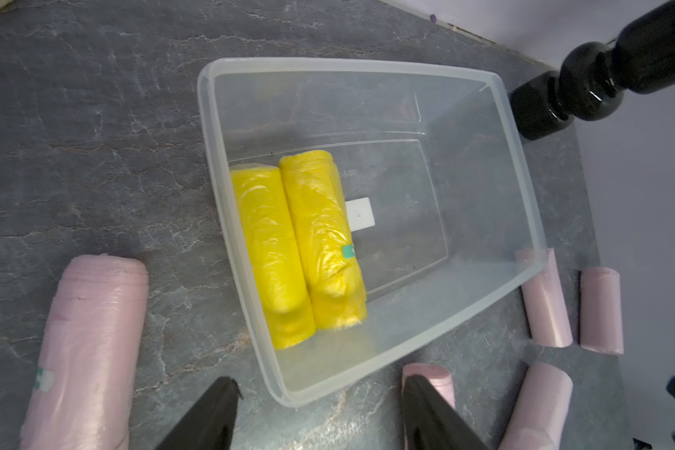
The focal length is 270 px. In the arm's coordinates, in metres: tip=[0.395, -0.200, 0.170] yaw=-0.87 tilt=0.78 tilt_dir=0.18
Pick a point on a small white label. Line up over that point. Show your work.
Small white label: at (359, 212)
Spot straight below the gripper: (269, 356)
Gap right in the image ~ 0.123 m
Gap up in the image ~ 0.109 m
Image right, in the arm's axes = (cos(yaw), sin(yaw)) = (cos(-0.87), sin(-0.87)) = (0.645, -0.764)
Image up, in the arm's axes = (-sin(yaw), cos(yaw)) = (0.764, 0.645)
Move = gap right * image right + gap up * image up = 0.123 * (0.645, -0.764) + 0.109 * (0.764, 0.645) = (0.163, -0.024) m
Goal = tip + move = (0.395, -0.200) + (0.163, -0.024) = (0.558, -0.224) m
Length of the move = sqrt(0.163**2 + (-0.024)**2) = 0.165 m
Lined up already (within 0.02 m)? 0.165 >= 0.02, so no
